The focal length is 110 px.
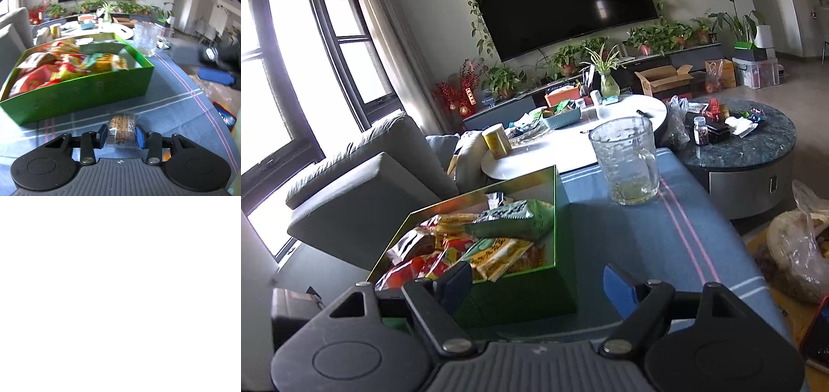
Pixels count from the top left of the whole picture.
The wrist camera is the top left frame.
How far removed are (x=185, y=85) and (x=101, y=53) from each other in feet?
0.735

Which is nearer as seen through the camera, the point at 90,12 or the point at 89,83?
the point at 89,83

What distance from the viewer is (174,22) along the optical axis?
296.8 cm

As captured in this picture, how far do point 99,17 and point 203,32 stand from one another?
383.8cm

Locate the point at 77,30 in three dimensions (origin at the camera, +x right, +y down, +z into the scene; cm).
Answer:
(-37.3, -60.6, 78.2)

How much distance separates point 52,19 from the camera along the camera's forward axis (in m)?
1.409

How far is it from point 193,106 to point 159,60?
0.184m

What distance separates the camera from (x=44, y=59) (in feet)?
0.530

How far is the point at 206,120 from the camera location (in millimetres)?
193

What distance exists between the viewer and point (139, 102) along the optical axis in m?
0.211

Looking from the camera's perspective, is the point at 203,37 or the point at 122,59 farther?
the point at 203,37

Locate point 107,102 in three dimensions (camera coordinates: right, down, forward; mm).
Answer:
(-22, 3, 198)

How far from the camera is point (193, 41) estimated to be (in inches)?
108.62

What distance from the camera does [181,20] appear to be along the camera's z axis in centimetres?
284.4

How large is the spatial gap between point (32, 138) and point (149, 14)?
3037 mm

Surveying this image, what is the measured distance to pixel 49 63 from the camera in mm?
168

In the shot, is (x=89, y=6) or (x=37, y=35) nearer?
(x=37, y=35)
